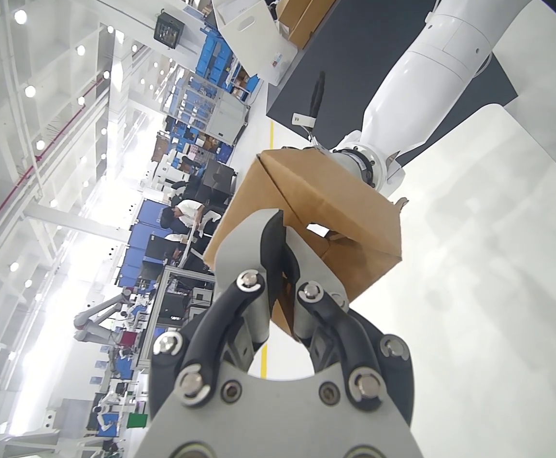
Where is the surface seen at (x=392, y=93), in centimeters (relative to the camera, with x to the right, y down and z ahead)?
(13.9, -16.5, 27.4)

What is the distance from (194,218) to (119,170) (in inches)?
228.82

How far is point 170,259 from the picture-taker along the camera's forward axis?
10.640 feet

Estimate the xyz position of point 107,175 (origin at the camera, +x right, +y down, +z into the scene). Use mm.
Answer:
(-5434, -1692, 7212)

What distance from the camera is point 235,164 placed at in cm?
561.9

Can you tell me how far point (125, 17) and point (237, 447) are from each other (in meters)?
8.391

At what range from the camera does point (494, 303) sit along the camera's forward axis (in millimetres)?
350

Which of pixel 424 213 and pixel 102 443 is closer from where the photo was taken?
pixel 424 213

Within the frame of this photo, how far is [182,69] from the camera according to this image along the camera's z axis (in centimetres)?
617.1

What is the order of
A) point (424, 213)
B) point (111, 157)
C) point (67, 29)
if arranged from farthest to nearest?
point (111, 157) → point (67, 29) → point (424, 213)

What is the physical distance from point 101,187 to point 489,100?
8996 mm

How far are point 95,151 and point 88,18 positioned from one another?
136.51 inches

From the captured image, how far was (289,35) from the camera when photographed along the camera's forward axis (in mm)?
868

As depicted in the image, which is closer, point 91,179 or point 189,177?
point 189,177

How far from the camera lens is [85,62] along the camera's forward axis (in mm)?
5844

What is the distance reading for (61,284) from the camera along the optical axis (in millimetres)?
6209

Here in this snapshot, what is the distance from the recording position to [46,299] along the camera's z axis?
5955 millimetres

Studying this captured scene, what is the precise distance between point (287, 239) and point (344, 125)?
1.137 metres

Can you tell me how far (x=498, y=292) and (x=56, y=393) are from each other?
29.480ft

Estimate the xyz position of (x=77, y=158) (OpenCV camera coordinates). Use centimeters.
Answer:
(-599.4, -210.3, 664.3)

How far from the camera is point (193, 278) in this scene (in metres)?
3.319

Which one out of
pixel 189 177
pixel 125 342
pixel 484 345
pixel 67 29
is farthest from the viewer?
pixel 67 29

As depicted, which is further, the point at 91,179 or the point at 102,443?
the point at 91,179
